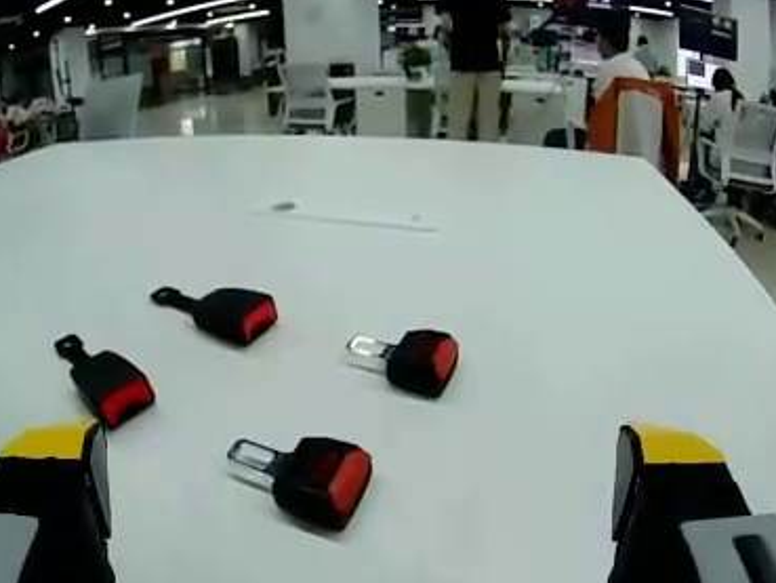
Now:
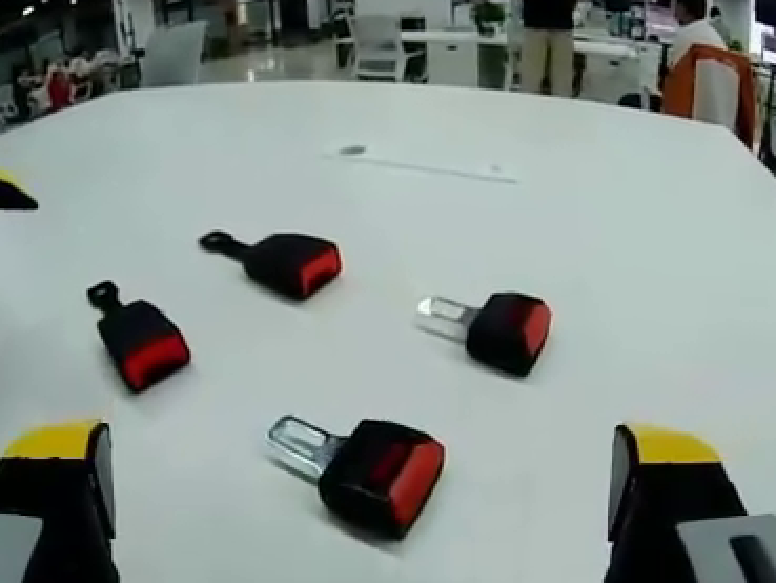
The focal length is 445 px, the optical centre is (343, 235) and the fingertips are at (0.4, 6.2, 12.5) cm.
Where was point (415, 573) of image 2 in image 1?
[360, 559]
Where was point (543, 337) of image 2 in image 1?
[452, 365]
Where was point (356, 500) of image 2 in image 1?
[303, 497]
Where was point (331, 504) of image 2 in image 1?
[283, 504]
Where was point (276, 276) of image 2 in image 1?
[222, 326]
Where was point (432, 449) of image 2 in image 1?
[361, 457]
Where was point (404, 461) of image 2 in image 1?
[339, 466]
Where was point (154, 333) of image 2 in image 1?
[122, 378]
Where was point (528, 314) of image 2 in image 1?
[438, 347]
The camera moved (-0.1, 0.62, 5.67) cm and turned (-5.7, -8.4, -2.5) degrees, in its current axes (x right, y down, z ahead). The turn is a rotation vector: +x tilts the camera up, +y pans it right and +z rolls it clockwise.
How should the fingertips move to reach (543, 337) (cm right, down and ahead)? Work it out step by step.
In image 1: (452, 365)
Lens distortion: too large to triangulate
Depth ≈ 26.9 cm
Right of the camera ≈ 13.3 cm
Down from the camera ≈ 6.8 cm
Offset = (right, down, depth) − fingertips = (13.3, 6.8, 26.9) − (0.4, 6.2, 12.5) = (12.9, 0.6, 14.4) cm
Between the fingers? no
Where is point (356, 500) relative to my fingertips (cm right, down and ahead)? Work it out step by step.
In image 1: (303, 497)
Lens distortion: too large to triangulate
Depth ≈ 17.4 cm
Right of the camera ≈ 0.6 cm
Down from the camera ≈ 11.9 cm
Offset = (right, down, depth) − fingertips = (0.6, 11.9, 17.4) − (0.4, 6.2, 12.5) = (0.2, 5.7, 4.9) cm
Between the fingers? no
